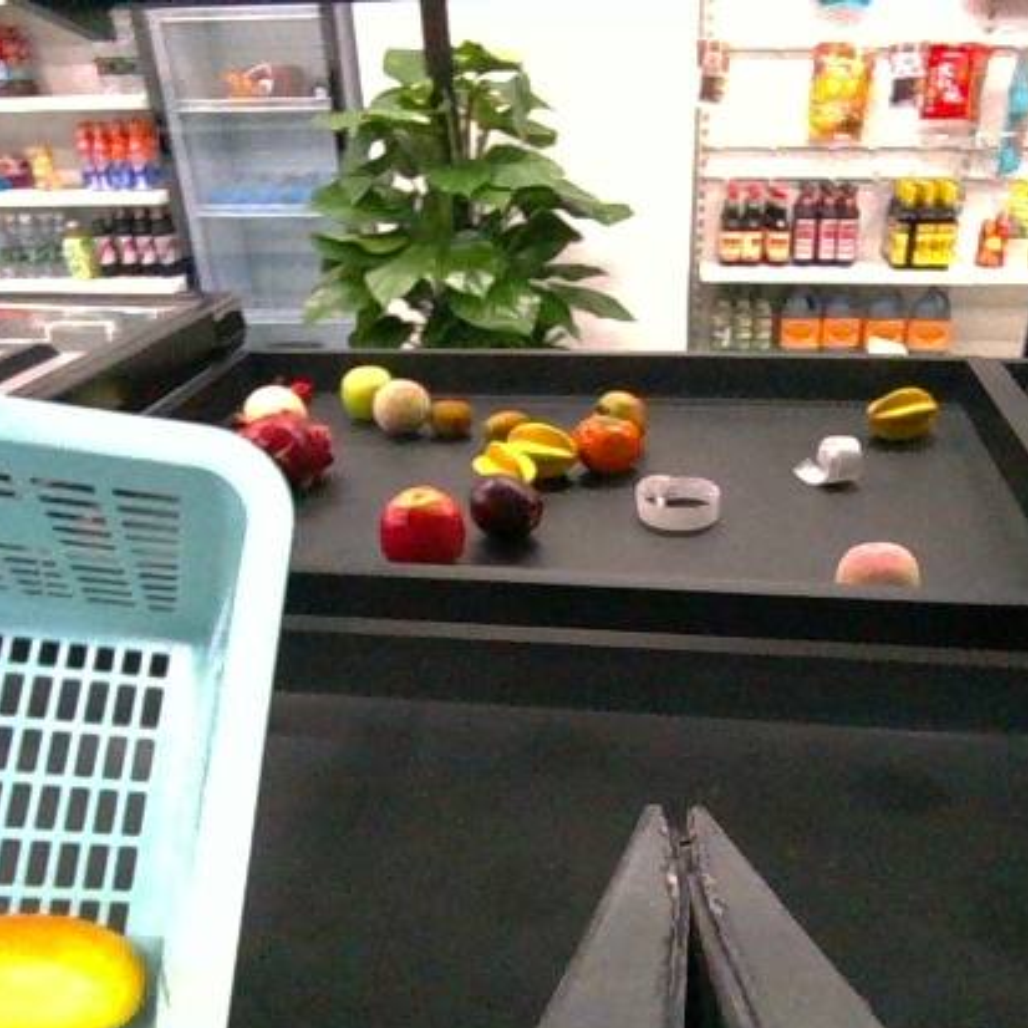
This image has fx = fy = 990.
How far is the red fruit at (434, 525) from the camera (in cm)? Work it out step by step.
Real span ≈ 8.9 cm
Edge pixels: (382, 525), (464, 525)
Span in pixels = 464 − 382 = 82 px
Distance from the camera = focal length × real span / span in pixels = 990 × 8.9 / 82 = 107.5 cm
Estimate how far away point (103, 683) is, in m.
0.525
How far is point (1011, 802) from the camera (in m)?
0.748
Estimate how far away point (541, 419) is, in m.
1.456
